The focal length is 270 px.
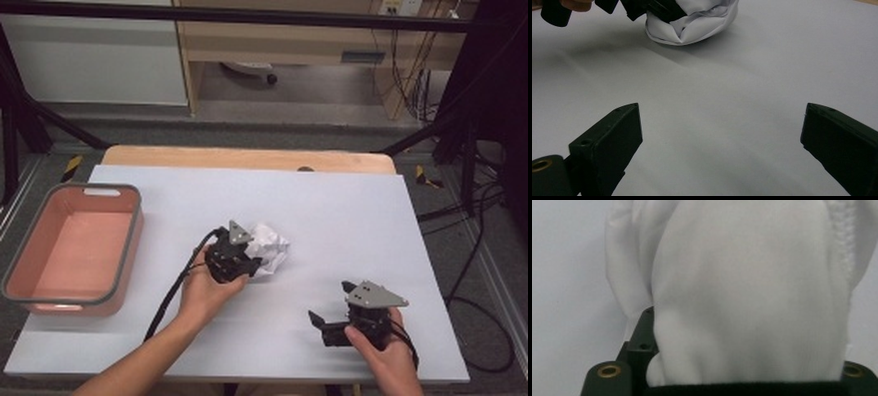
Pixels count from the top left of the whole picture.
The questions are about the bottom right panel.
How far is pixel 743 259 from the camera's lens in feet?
0.227

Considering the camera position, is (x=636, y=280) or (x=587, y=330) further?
(x=587, y=330)

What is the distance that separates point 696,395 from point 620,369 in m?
0.034

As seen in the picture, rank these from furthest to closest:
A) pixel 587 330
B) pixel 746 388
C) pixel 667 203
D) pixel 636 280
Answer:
pixel 587 330, pixel 636 280, pixel 667 203, pixel 746 388

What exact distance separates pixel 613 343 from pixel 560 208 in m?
0.113

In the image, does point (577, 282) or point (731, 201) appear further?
point (577, 282)

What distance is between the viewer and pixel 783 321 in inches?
2.60

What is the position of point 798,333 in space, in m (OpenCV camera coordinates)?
(0.022, 0.009, 0.066)

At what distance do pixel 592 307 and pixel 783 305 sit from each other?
112 millimetres

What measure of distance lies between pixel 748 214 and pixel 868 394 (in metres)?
0.056

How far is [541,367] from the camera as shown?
0.125 meters

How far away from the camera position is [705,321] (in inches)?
2.78

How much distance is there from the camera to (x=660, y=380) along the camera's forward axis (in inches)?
2.99

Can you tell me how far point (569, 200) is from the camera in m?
0.188

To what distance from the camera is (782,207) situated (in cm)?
7.1

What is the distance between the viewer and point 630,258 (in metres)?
0.114

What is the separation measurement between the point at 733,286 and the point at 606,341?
0.091 m

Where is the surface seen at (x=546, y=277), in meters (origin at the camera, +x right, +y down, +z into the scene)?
(-0.093, -0.012, 0.153)

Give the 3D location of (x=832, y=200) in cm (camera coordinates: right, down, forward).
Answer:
(3.3, -2.5, 7.3)

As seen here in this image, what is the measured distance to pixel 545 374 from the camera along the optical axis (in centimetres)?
12.3

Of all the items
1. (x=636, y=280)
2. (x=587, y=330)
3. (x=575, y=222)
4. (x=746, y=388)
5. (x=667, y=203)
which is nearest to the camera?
(x=746, y=388)
